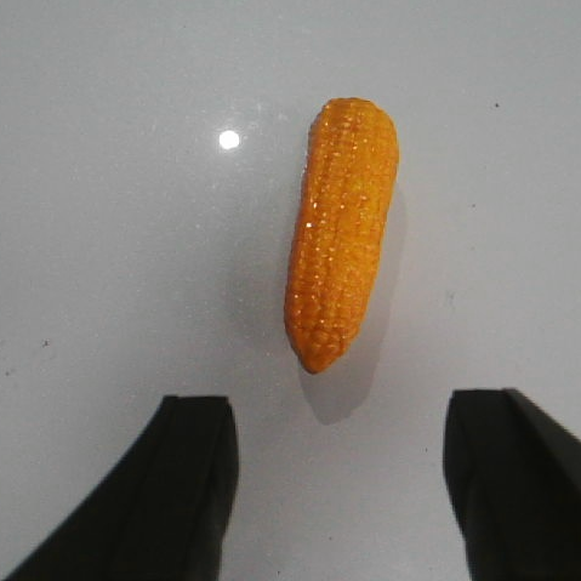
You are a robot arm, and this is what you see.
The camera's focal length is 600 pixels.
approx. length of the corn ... 5 inches
